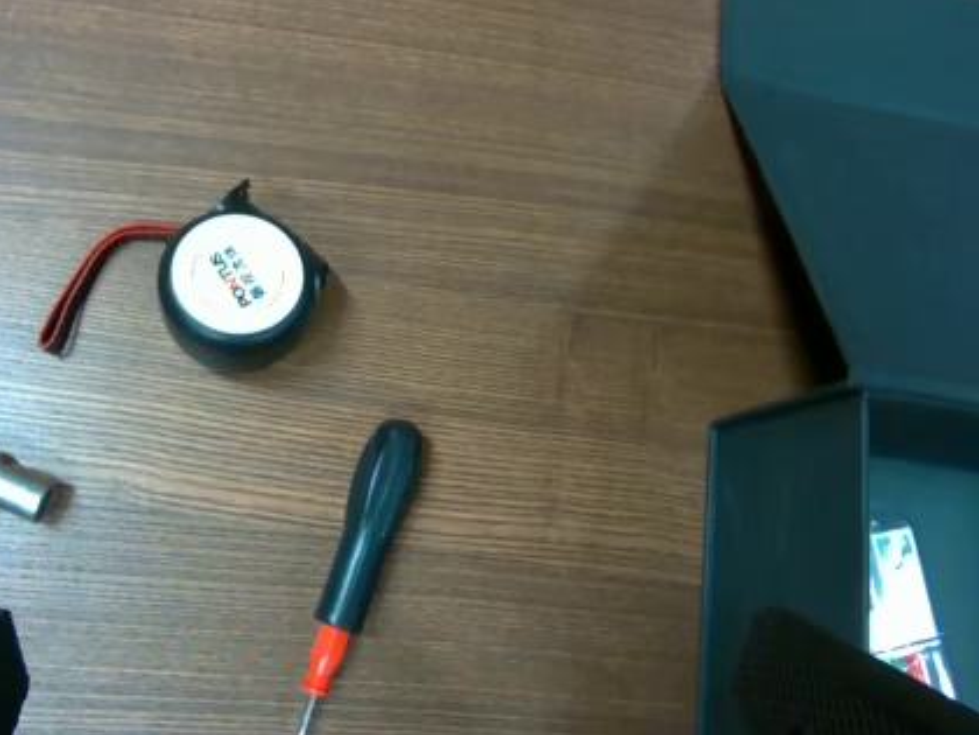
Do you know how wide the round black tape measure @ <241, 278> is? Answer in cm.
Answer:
5.3 centimeters
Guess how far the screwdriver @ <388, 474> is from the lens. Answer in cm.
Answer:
26.8 centimeters
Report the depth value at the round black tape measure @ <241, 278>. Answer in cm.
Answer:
25.6 centimeters
